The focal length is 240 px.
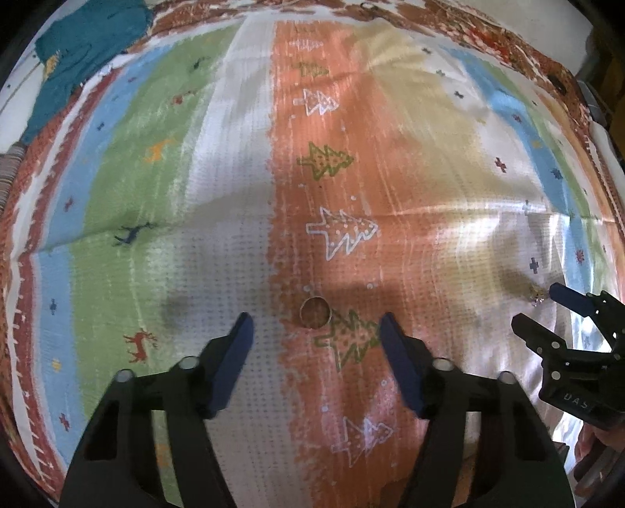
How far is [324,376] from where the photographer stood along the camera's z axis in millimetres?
124

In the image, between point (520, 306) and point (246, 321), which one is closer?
point (246, 321)

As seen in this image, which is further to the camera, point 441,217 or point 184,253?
point 441,217

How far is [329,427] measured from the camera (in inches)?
4.48

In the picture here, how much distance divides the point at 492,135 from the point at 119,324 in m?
0.396

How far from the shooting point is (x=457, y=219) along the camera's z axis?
15.4cm

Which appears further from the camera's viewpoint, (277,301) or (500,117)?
(500,117)

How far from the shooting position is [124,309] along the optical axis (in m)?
0.121

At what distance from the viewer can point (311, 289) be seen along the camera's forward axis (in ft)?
0.455

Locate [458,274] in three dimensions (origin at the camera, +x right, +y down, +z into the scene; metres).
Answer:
(0.103, 0.012, 0.151)

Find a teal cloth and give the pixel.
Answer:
[78,51]

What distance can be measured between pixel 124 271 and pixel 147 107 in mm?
194

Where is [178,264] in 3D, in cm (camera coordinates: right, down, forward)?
(-8.3, 0.4, 12.8)

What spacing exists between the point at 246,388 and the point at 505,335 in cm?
19.2

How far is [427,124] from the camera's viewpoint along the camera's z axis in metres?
0.188

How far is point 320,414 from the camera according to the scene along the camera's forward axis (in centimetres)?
11.6

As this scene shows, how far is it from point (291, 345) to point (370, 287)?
5.9 centimetres

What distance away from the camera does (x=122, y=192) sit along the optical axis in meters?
0.146

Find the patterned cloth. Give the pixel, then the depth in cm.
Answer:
(234, 219), 13.7 cm

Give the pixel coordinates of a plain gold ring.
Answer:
[315, 313]
